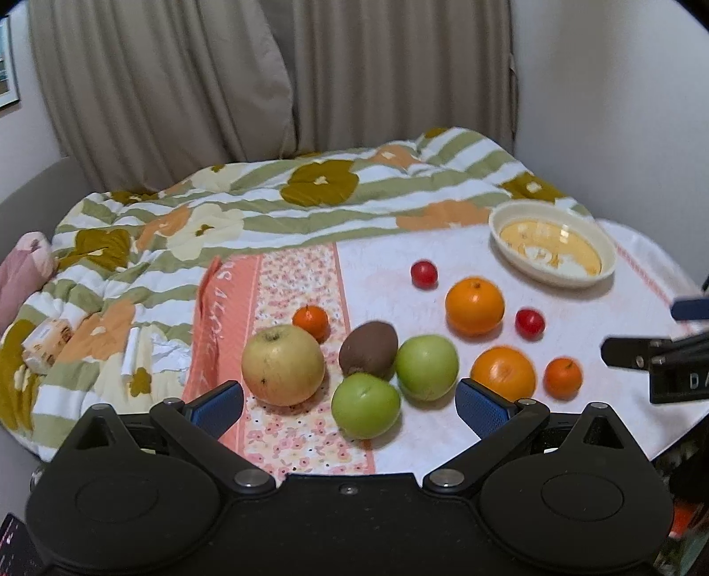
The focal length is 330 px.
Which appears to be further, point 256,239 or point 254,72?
point 254,72

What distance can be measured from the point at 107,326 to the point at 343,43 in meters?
1.307

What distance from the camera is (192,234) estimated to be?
0.921 m

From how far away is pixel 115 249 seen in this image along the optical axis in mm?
876

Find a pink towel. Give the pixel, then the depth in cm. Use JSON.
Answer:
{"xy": [576, 319], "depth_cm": 32.0}

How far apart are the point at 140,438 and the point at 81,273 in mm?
992

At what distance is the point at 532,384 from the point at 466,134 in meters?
1.158

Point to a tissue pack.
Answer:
[47, 344]

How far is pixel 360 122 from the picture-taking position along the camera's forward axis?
1.299 m

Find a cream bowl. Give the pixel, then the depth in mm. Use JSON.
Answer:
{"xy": [554, 275], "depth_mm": 330}

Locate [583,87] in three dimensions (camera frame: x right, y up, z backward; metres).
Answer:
(0.838, 0.791, -0.750)

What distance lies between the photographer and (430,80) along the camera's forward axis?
117.1 centimetres

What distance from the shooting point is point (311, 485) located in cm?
6.1

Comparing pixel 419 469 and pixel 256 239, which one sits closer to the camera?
pixel 419 469

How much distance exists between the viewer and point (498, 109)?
1231 millimetres

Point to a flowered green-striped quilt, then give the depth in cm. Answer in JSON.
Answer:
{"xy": [266, 208], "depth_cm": 96.5}

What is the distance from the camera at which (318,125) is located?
1.264 metres

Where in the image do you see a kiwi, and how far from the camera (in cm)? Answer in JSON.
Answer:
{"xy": [369, 348], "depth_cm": 28.4}

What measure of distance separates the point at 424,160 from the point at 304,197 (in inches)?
20.94

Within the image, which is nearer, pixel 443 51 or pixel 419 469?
pixel 419 469

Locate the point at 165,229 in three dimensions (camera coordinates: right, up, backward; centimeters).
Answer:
(-60.4, 25.9, -94.8)

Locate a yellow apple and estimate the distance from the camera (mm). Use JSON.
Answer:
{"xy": [284, 366], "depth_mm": 255}

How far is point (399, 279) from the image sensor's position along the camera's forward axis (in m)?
0.400
